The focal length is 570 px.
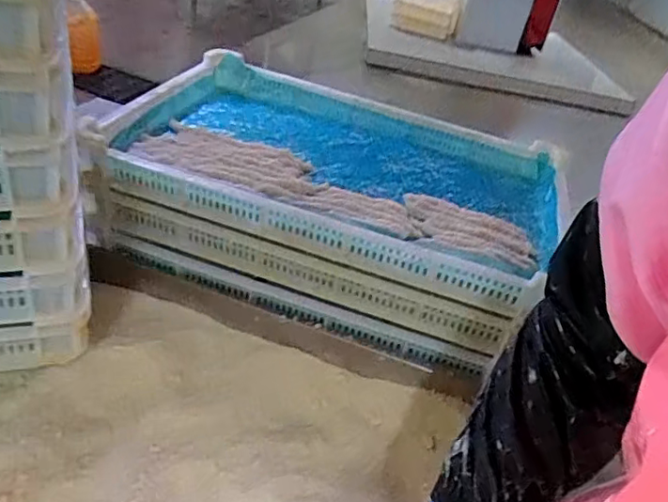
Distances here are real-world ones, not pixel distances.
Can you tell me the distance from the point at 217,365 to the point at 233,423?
0.252ft

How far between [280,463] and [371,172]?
0.408 metres

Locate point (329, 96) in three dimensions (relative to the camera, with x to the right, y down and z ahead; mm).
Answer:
(-8, -263, 972)

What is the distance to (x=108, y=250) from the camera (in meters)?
0.745

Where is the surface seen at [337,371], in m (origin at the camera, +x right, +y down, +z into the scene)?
(0.005, 0.149, 0.703)

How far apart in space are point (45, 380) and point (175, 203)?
23.7cm

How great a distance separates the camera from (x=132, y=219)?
707mm

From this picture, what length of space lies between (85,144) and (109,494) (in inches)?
14.47

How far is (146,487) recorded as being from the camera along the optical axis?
55.1cm

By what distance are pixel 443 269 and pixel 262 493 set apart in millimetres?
294

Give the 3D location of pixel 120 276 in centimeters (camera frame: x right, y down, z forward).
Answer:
(-27.8, 3.4, 74.3)

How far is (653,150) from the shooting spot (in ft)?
0.858

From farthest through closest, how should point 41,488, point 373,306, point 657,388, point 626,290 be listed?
point 373,306
point 41,488
point 626,290
point 657,388

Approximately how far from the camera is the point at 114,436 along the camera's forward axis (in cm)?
58.6

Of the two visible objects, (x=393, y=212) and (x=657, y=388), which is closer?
(x=657, y=388)

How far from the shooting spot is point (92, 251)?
739 mm

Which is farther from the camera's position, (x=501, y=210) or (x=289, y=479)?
(x=501, y=210)

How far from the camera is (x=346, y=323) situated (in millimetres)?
693

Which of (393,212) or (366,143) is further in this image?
(366,143)

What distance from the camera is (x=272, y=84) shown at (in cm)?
97.7

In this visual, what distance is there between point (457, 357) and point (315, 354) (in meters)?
0.172

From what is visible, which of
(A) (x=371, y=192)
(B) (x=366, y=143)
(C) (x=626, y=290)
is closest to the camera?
(C) (x=626, y=290)

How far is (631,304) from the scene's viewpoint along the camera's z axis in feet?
1.036
